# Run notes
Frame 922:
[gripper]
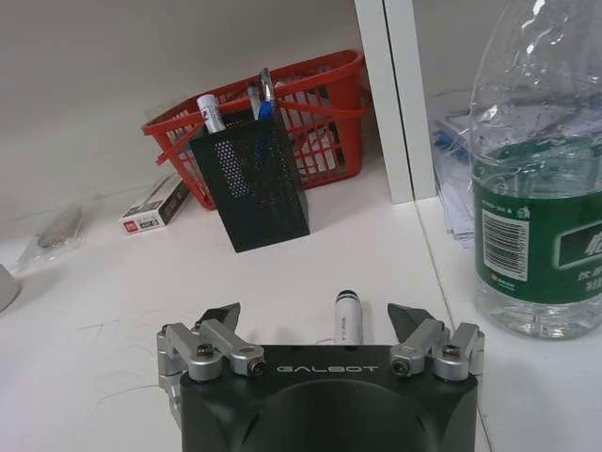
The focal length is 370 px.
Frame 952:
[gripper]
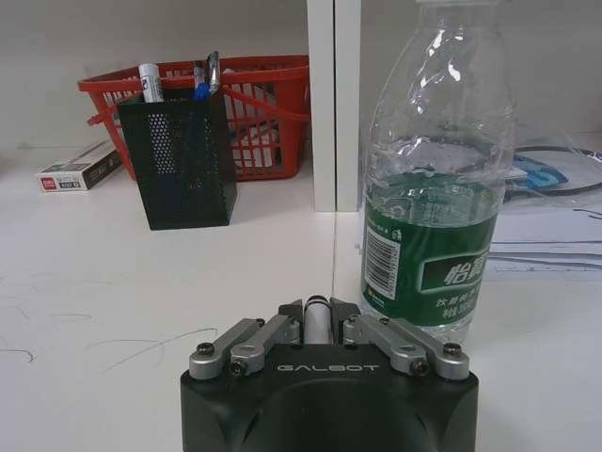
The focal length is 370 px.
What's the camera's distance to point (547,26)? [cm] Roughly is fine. 44 centimetres
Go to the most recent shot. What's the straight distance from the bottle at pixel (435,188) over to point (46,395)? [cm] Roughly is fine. 23 centimetres
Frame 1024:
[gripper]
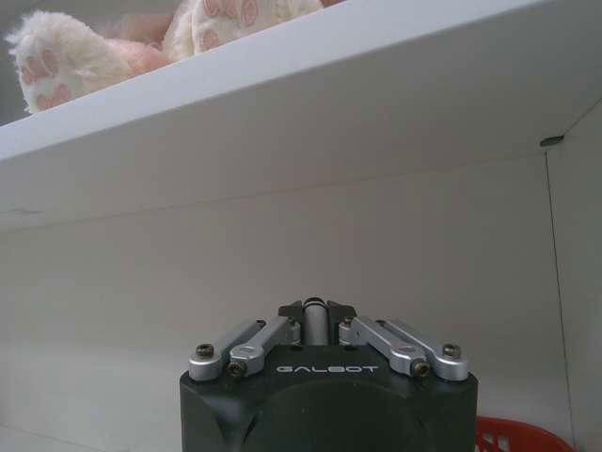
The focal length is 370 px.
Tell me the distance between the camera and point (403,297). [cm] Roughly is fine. 33 centimetres
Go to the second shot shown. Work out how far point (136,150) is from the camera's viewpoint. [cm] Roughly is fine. 32 centimetres
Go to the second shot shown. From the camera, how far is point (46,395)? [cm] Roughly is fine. 20 centimetres
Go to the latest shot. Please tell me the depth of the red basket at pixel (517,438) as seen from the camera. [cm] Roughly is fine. 28 centimetres
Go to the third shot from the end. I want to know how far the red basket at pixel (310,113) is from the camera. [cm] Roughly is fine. 36 centimetres
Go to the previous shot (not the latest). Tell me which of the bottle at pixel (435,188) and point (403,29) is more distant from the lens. point (403,29)
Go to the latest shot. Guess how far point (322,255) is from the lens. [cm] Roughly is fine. 36 centimetres
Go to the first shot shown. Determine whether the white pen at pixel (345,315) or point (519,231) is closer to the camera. point (519,231)
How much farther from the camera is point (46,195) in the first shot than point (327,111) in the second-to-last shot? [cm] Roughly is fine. 35 centimetres
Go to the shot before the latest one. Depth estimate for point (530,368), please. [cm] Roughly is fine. 20 centimetres
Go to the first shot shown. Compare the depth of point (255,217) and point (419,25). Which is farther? point (419,25)
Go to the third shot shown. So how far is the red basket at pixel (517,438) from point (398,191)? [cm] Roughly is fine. 22 centimetres
